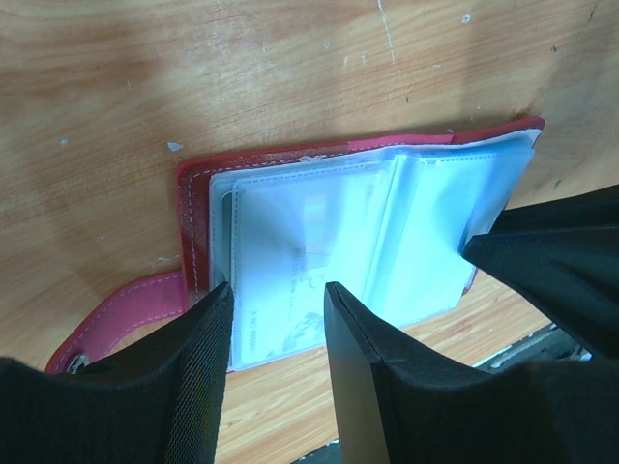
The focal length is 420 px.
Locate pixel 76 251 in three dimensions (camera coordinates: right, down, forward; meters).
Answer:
(-0.070, 0.006, 0.120)

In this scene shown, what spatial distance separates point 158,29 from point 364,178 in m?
0.08

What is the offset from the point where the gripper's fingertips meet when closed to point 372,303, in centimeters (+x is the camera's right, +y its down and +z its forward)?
(4.0, 1.2, 4.4)

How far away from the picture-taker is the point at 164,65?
0.341ft

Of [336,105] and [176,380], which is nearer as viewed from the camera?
[176,380]

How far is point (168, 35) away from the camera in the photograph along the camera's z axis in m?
0.10

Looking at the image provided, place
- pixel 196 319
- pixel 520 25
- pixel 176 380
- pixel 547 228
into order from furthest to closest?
pixel 547 228, pixel 520 25, pixel 196 319, pixel 176 380

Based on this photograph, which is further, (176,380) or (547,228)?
(547,228)

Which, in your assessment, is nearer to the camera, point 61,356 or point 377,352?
point 377,352

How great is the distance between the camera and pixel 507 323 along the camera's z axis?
30.7 centimetres

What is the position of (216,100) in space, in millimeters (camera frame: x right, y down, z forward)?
(-26, -37, 115)

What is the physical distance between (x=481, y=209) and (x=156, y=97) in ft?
0.46

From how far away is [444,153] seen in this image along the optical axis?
0.520 ft

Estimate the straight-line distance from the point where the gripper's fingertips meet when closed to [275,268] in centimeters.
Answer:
0.8

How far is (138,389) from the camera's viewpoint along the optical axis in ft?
0.17

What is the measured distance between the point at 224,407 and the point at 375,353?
14.3cm

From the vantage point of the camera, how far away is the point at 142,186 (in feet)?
0.39

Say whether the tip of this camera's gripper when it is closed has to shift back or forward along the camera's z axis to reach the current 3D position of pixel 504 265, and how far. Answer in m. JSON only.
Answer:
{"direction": "forward", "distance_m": 0.035}

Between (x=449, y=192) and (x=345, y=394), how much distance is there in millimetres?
100

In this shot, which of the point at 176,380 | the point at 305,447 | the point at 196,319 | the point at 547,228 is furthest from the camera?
the point at 305,447

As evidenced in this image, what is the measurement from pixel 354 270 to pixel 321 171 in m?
0.05

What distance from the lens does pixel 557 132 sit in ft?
0.67

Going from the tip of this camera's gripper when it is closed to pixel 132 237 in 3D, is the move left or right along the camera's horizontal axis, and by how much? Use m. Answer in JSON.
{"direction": "left", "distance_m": 0.043}

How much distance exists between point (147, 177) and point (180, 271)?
3.8 cm

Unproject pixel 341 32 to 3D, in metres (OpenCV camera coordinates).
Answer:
(0.009, -0.058, 0.123)

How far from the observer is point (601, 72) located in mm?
192

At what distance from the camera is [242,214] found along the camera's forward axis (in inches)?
5.27
